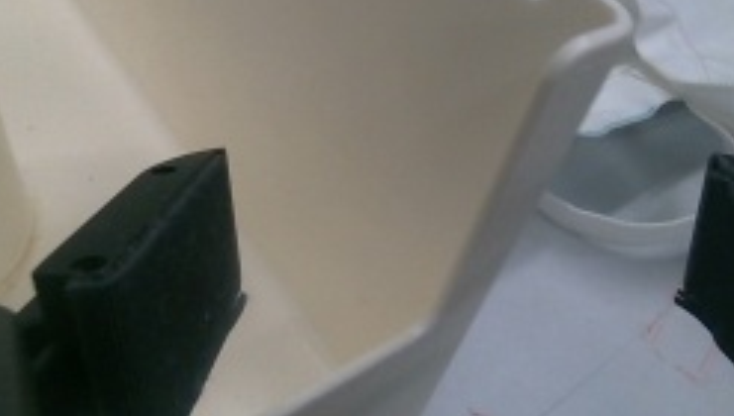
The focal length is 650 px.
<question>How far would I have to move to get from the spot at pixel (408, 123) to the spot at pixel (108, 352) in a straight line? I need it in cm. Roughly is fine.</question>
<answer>roughly 7 centimetres</answer>
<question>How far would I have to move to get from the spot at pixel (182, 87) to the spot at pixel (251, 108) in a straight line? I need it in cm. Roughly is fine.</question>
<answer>roughly 5 centimetres</answer>
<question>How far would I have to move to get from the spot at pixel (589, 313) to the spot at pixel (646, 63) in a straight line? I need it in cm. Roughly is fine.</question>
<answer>roughly 11 centimetres</answer>
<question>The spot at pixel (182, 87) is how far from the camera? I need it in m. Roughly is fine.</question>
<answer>Around 0.22 metres.</answer>
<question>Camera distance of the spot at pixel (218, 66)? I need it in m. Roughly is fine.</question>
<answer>Close to 0.19 metres.</answer>
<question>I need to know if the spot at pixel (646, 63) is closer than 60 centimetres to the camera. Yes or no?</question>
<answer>Yes.</answer>
